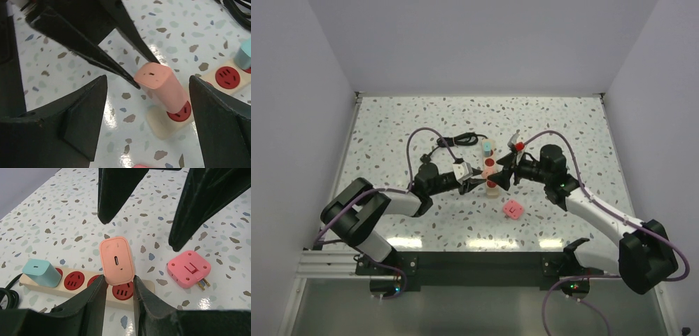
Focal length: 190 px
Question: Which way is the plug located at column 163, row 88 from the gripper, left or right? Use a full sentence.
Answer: In the photo, the plug located at column 163, row 88 is found to the right of the gripper.

